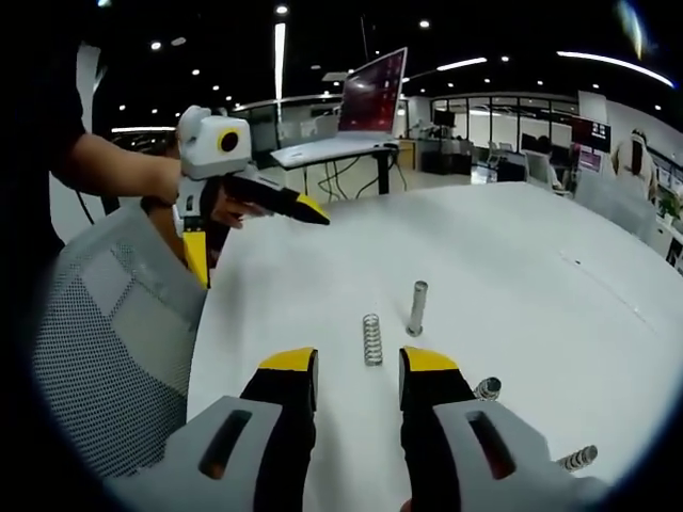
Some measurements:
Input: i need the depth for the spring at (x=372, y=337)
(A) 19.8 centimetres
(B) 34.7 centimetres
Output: A
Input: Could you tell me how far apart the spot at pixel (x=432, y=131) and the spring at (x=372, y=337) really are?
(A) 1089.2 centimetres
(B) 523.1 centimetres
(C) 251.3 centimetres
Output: B
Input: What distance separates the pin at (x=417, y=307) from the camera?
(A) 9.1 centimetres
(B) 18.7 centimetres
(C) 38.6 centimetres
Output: B
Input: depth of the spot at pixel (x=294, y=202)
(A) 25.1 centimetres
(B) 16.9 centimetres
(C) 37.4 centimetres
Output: A
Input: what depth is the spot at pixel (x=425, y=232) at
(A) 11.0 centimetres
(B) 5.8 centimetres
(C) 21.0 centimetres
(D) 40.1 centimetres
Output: D
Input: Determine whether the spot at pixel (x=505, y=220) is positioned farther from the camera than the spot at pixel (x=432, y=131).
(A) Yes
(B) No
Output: B
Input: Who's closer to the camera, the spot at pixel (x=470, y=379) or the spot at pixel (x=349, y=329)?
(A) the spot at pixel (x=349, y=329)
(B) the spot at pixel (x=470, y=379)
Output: B
